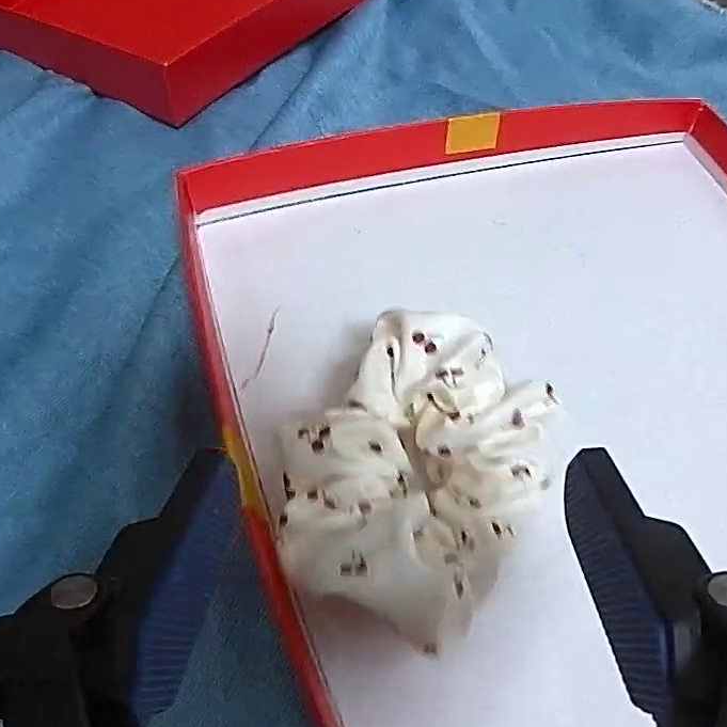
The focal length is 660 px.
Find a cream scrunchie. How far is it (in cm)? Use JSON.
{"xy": [370, 533], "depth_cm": 14.7}
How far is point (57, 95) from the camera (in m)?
0.305
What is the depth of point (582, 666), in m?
0.159
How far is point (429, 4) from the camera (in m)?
0.401
